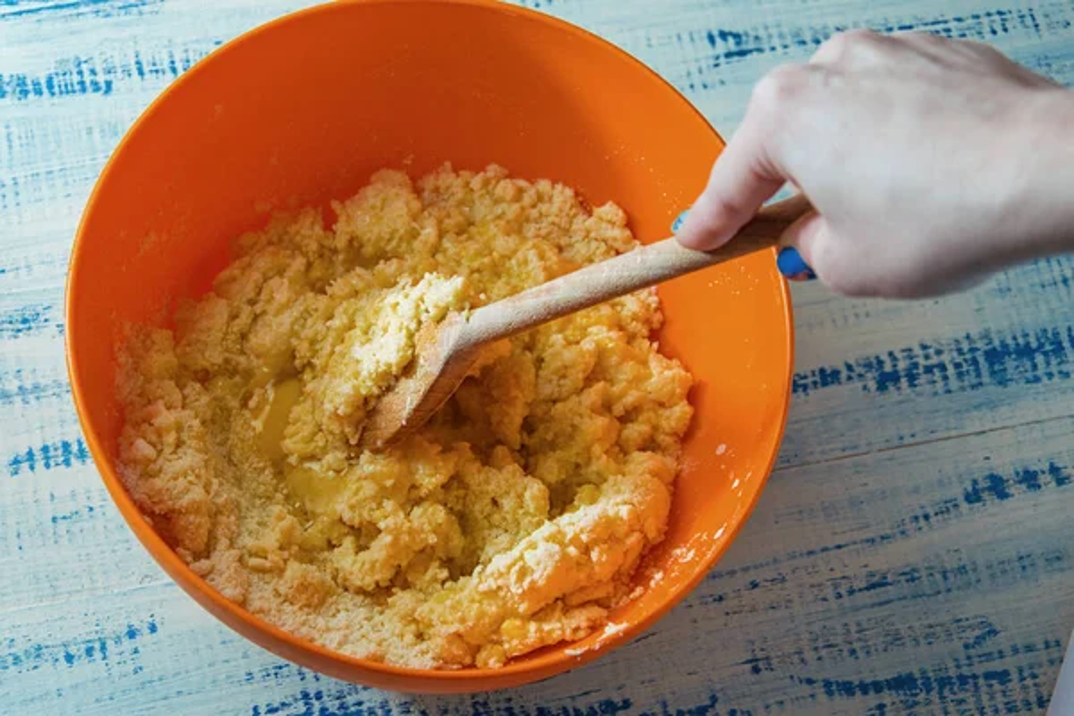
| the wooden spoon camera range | 22.0in |
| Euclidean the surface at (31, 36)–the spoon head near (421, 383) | 9.1in |
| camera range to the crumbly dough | 24.3in |
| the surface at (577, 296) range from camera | 21.7in |
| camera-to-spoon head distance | 23.0in |
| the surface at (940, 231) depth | 18.2in |
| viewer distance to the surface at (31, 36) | 26.5in |
